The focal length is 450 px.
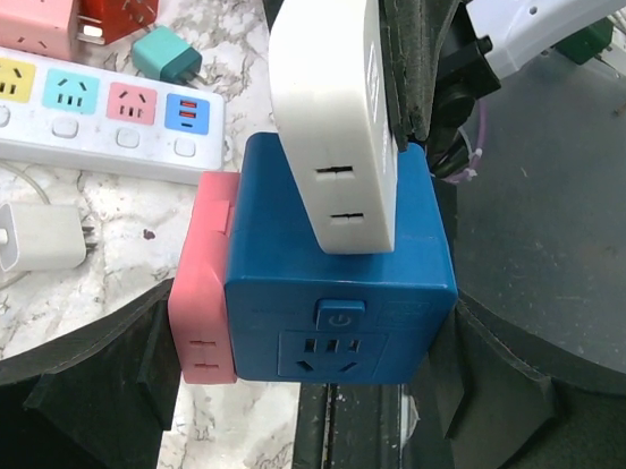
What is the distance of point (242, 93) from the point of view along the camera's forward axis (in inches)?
17.01

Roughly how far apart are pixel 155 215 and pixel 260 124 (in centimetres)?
13.6

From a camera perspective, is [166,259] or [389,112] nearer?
[389,112]

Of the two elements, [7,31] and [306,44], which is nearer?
[306,44]

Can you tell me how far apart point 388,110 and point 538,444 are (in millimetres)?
71

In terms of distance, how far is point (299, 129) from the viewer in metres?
0.078

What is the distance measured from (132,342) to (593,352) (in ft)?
1.799

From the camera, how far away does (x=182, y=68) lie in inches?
15.20

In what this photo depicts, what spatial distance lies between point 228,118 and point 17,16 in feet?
0.553

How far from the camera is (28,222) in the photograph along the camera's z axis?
0.285 m

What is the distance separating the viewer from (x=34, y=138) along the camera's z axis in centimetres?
31.4

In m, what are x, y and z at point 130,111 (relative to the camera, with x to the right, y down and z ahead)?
(-0.141, -0.095, 0.348)

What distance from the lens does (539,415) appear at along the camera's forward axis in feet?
0.207

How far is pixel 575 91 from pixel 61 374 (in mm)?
789

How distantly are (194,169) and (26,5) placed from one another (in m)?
0.157

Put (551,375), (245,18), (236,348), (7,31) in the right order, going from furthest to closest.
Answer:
1. (245,18)
2. (7,31)
3. (236,348)
4. (551,375)

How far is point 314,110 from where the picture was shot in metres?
0.075

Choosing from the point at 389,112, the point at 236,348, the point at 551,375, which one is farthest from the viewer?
the point at 236,348

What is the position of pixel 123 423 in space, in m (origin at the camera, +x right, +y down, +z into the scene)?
(-0.038, 0.038, 0.090)

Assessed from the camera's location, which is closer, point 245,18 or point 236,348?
point 236,348

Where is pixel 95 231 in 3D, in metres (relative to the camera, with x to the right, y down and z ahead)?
(-0.162, -0.002, 0.337)

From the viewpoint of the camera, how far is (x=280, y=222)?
0.116m

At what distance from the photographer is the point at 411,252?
113 millimetres
